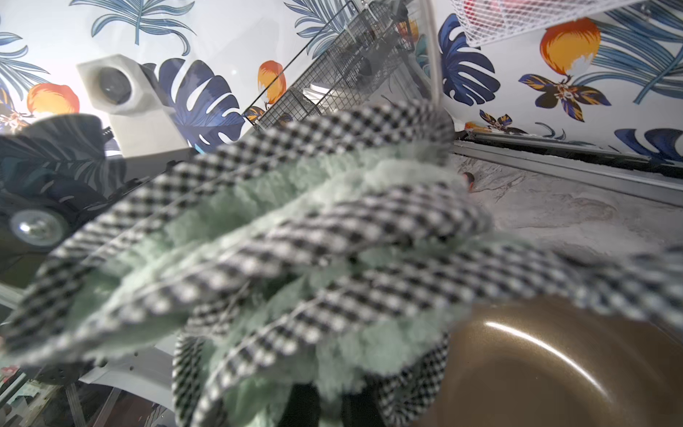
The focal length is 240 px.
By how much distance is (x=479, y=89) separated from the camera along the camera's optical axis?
540 mm

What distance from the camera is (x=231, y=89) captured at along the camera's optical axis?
1.881 feet

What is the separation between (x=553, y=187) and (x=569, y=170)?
41 millimetres

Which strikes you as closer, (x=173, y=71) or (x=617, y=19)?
(x=617, y=19)

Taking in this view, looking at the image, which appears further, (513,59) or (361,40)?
(361,40)

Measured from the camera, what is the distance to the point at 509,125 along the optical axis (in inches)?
22.22

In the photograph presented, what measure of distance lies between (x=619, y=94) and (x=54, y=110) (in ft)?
3.269

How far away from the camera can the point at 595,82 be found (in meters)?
0.360

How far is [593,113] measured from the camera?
0.399m

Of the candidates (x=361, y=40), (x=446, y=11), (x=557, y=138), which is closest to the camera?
(x=446, y=11)

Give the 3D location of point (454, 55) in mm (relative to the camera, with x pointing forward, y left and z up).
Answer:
(516, -236, 309)

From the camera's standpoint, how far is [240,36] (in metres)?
0.546

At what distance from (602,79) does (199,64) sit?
727 mm

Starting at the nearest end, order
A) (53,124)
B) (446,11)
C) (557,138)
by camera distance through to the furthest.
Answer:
(53,124), (446,11), (557,138)

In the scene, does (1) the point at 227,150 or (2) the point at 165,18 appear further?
(2) the point at 165,18

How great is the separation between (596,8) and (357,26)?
1.671 ft

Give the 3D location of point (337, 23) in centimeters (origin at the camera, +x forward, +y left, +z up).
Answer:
(59.1, 1.0, 43.3)

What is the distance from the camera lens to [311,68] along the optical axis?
0.597m

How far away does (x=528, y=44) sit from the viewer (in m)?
0.384

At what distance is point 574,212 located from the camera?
0.404 metres

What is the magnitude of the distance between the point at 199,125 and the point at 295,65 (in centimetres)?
26.9

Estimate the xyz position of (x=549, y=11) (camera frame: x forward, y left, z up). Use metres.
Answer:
(0.211, -0.177, 0.160)

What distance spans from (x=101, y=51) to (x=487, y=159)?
0.879 metres
